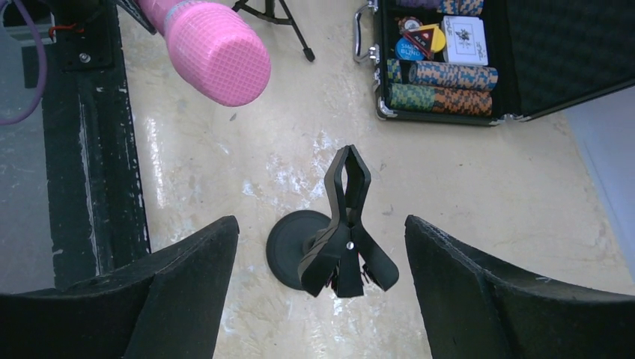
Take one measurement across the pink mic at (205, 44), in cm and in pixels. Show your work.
Real span: about 4.2 cm
Endpoints: (172, 63), (244, 22)
Span in pixels = sqrt((244 - 172)^2 + (63 - 22)^2) = 83 px
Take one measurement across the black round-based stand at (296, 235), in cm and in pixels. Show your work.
Real span: about 10.1 cm
Endpoints: (278, 279), (307, 210)
Span in pixels = sqrt((307 - 278)^2 + (279 - 210)^2) = 75 px
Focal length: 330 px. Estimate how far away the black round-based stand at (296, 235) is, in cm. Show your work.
Depth = focal length * real span / span in pixels = 330 * 10.1 / 75 = 44.4 cm
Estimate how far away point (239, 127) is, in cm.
48.4
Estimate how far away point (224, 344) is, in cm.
41.7
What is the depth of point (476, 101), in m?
0.498
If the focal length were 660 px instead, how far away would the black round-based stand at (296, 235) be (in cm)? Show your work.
Depth = focal length * real span / span in pixels = 660 * 10.1 / 75 = 88.9 cm
